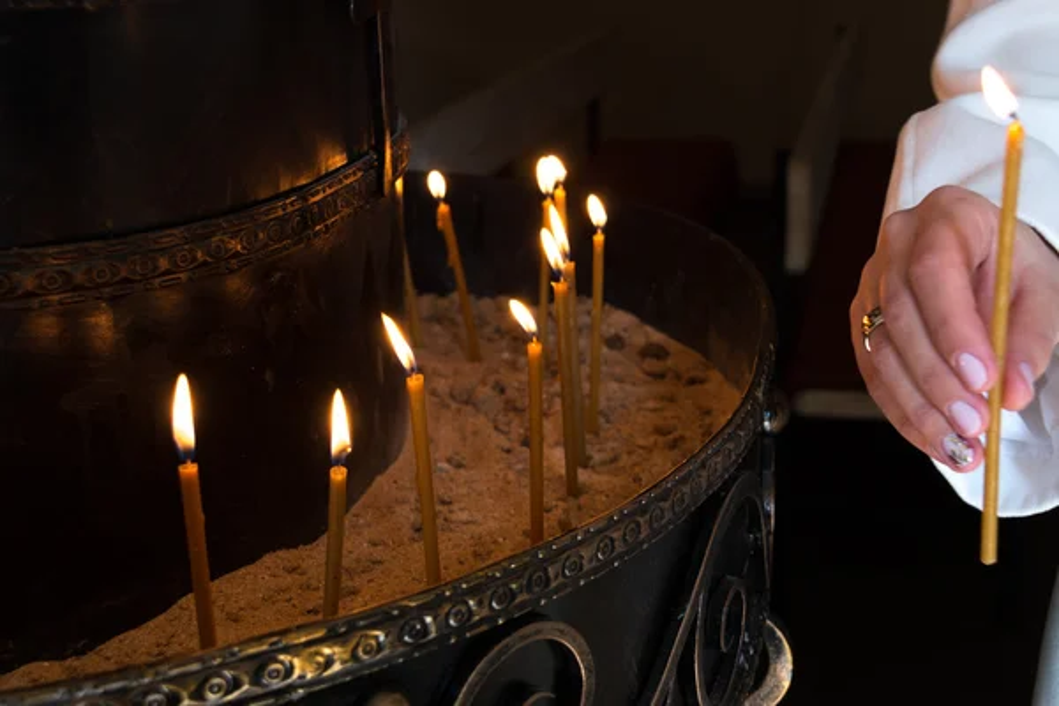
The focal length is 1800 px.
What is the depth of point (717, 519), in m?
0.891
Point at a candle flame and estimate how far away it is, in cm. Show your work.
Location: (182, 419)
Endpoints: (180, 373), (186, 459)
Size in pixels = sqrt((186 - 180)^2 + (459 - 373)^2) = 86 px
Real size ≈ 3.7 cm
Distance from the camera = focal length * real size / size in pixels = 1800 * 3.7 / 86 = 77.4 cm
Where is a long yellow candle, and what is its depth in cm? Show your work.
Location: (999, 307)
Endpoints: (989, 562), (1003, 82)
Size in pixels = sqrt((1003 - 989)^2 + (562 - 82)^2) = 480 px
Real size ≈ 19.1 cm
Distance from the camera = focal length * real size / size in pixels = 1800 * 19.1 / 480 = 71.6 cm
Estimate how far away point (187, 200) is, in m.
0.859
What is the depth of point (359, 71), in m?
0.955
